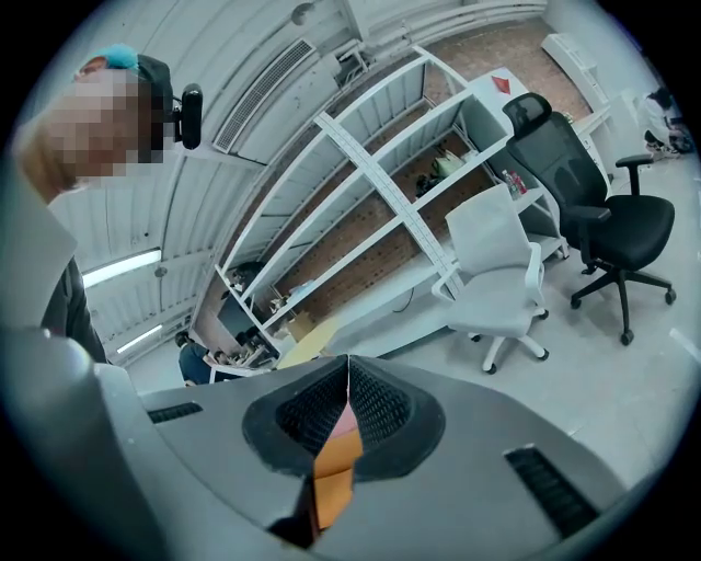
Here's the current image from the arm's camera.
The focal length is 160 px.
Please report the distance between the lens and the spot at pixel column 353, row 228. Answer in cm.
188.0 cm.
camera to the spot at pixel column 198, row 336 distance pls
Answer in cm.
440.9 cm.
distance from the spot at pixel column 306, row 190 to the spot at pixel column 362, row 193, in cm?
62.2 cm.
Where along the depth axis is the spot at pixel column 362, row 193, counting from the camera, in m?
1.573 m.
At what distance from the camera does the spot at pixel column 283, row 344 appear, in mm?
1776 mm.
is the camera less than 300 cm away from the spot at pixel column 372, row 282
Yes.
